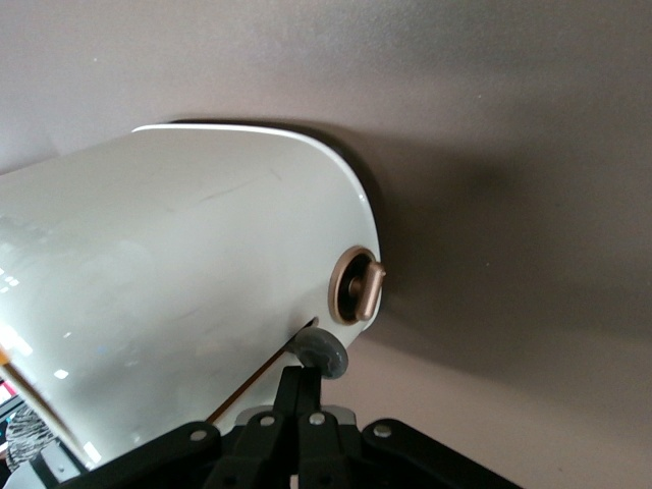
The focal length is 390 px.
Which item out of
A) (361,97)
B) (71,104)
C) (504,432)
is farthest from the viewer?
(71,104)

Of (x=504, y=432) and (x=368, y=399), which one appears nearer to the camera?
(x=504, y=432)

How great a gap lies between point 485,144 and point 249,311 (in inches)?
4.73

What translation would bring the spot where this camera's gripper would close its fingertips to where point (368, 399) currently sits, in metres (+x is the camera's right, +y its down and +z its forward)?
(0.040, 0.071, 0.159)

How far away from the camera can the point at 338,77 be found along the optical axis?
0.194m

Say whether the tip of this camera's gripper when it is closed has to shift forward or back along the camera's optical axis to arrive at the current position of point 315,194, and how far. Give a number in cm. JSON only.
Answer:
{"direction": "forward", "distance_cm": 2.4}

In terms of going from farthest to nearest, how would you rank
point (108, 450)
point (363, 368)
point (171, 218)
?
point (363, 368) → point (171, 218) → point (108, 450)

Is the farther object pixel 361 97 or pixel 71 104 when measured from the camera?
pixel 71 104

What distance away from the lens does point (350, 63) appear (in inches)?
7.34

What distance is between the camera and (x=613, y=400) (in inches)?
7.46

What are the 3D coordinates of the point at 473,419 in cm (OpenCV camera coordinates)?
(9.3, 11.3, 25.4)

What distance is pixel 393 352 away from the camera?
268 millimetres

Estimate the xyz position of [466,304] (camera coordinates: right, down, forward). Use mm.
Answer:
(74, 32, 214)

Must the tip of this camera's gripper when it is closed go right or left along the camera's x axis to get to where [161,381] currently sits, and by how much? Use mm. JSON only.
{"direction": "left", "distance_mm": 42}

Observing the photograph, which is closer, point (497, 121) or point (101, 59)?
point (497, 121)

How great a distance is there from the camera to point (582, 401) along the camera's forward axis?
20.0cm

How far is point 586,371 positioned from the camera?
0.191 m

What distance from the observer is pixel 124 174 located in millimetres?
165

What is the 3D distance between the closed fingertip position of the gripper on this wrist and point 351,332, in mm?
57

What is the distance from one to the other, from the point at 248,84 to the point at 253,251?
0.128m

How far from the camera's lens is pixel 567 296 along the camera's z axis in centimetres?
17.9

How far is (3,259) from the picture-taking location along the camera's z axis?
0.382 ft

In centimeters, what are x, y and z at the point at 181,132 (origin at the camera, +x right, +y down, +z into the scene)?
(-9.0, -6.8, 23.5)

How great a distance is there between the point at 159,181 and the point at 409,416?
0.790 ft

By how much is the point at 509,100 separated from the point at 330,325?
0.123m

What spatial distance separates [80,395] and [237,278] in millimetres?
57

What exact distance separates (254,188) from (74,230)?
66mm
